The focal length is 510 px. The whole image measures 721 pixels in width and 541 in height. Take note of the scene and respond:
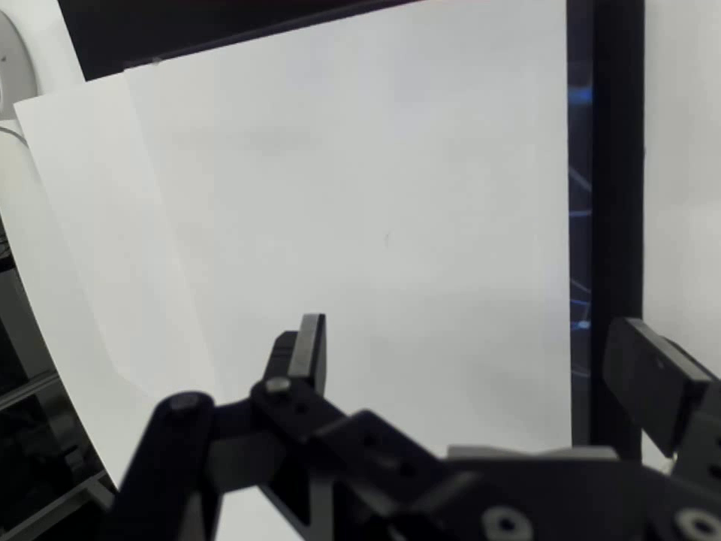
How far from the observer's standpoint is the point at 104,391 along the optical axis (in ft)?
2.214

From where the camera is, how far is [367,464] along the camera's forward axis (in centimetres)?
8.5

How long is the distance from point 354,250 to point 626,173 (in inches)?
4.06

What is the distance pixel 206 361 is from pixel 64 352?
541 mm

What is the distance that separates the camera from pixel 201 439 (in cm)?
9.8

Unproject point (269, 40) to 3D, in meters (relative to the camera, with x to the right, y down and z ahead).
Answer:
(-0.034, -0.087, 0.194)

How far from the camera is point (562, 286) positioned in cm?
17.4

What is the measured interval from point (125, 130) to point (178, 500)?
23.4 cm

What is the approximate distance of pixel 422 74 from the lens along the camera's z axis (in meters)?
0.170

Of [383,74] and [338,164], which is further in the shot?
[338,164]

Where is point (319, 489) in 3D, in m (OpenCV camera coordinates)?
(-0.007, 0.040, 0.094)

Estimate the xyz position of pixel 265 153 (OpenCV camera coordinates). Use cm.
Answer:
(-4.0, -4.9, 21.7)

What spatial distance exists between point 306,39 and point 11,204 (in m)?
0.593

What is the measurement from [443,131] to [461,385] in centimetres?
10.2

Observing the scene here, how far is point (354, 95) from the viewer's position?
0.185m

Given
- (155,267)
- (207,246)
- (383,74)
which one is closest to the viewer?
(383,74)

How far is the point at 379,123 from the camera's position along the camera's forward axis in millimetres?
185

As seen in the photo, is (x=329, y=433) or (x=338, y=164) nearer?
(x=329, y=433)

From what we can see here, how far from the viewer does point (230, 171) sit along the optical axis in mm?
232

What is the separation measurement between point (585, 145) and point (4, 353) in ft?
15.550

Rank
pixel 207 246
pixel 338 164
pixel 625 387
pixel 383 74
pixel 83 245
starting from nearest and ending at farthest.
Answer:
pixel 625 387, pixel 383 74, pixel 338 164, pixel 207 246, pixel 83 245

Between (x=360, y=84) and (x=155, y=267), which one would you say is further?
(x=155, y=267)

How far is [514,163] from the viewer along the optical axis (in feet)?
0.543
